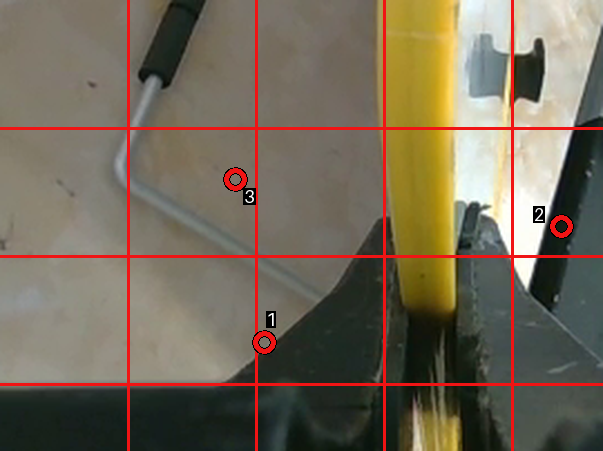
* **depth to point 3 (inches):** 11.3
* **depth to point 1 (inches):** 11.1
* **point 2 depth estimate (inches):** 17.2
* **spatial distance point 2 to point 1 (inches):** 8.4
